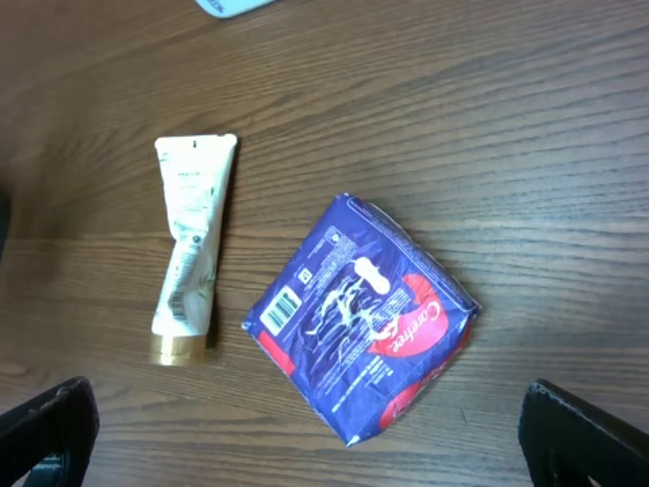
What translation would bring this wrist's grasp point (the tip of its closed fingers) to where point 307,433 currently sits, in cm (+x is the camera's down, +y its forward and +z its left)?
(12.3, 26.7, 1.0)

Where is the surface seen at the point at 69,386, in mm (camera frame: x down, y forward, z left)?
(28, 84, 51)

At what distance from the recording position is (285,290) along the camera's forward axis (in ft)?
1.024

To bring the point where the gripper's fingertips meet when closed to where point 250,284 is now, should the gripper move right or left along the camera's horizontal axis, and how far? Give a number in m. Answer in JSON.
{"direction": "left", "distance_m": 0.063}

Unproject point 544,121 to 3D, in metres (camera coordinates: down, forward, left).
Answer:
(-0.083, 0.302, -0.149)

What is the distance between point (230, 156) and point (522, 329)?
0.899 feet

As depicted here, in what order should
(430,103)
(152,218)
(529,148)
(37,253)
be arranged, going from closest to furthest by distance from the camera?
(529,148) < (430,103) < (152,218) < (37,253)

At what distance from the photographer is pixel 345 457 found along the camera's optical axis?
347mm

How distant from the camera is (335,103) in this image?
14.65 inches

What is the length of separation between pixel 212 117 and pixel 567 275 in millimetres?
337

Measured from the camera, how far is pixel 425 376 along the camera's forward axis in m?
0.274

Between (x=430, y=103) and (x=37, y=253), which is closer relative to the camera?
(x=430, y=103)

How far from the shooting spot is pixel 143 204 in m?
0.464

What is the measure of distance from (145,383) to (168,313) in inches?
5.11

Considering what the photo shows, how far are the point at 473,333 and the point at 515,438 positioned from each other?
7.3cm

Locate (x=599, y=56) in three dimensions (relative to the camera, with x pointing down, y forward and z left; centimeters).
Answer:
(-12.2, 29.1, -17.9)

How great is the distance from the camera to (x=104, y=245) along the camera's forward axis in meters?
0.487

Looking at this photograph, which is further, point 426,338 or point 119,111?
point 119,111

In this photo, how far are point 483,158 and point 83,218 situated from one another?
0.444 meters

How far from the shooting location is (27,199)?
0.560 metres

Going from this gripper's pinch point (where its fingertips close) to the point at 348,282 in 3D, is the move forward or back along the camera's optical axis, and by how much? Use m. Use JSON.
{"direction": "forward", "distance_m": 0.196}

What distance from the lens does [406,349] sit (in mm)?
272

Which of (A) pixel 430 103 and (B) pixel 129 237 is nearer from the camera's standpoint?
(A) pixel 430 103

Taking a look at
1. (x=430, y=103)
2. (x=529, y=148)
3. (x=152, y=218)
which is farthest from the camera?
(x=152, y=218)

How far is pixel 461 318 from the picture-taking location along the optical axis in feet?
0.862

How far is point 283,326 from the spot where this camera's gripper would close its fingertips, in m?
0.218

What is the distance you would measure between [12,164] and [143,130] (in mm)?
257
